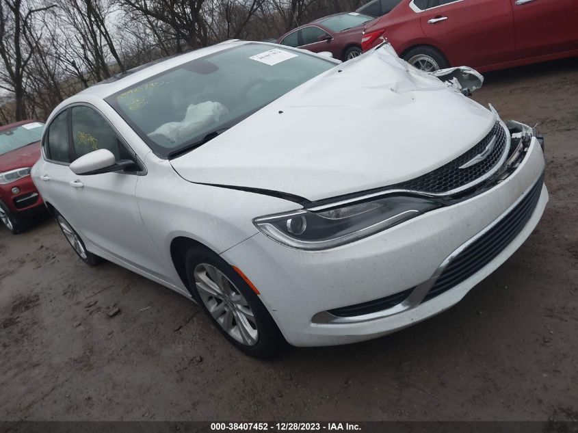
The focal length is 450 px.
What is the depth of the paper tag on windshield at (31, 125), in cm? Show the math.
Opposite edges: (22, 127), (43, 123)
True size: about 37.8 cm
Size in the image = sqrt((43 - 22)^2 + (127 - 123)^2) = 21 px
Distance from the camera = focal length * true size / size in the image = 450 * 37.8 / 21 = 810.0 cm
